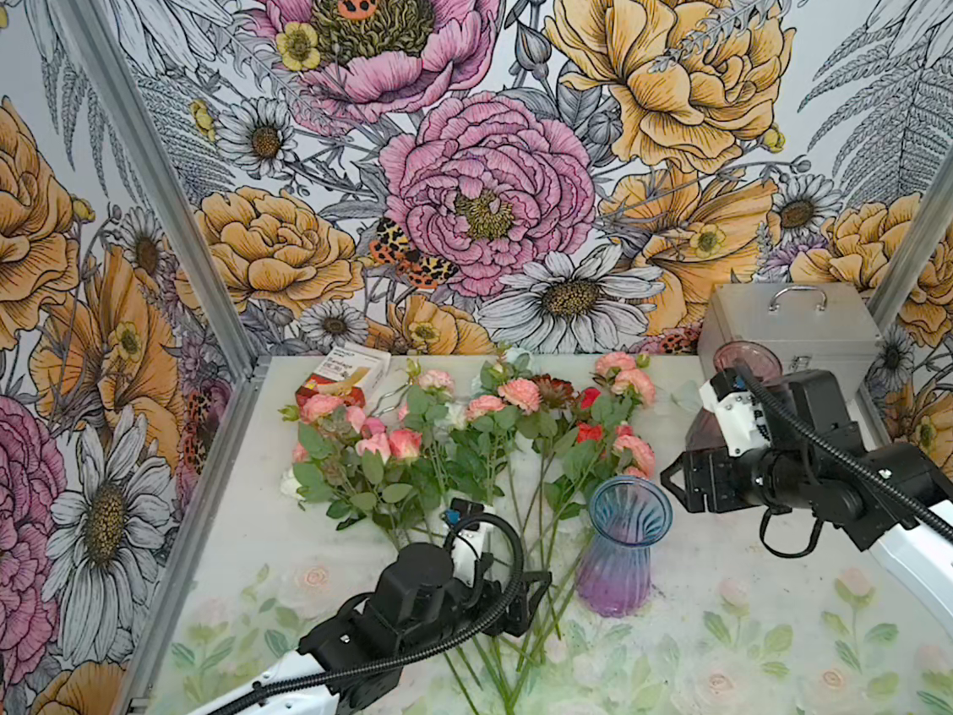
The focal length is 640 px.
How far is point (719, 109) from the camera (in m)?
0.917
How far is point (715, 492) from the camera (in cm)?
64.6
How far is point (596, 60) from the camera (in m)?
0.869
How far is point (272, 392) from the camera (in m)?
1.192
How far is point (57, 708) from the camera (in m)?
0.775
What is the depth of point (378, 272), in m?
1.135
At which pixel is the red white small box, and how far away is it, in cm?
(351, 371), 116.5 cm
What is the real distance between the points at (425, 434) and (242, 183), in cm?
48.4
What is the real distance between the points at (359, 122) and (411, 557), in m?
0.652
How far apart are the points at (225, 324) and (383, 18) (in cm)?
61.9
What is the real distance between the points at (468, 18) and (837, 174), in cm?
59.4
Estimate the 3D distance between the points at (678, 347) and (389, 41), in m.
0.734
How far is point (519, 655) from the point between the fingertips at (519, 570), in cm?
15.2
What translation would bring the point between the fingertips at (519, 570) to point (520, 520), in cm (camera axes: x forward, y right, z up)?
19.6, -0.1, 3.2
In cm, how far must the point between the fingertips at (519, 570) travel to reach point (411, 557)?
21.2
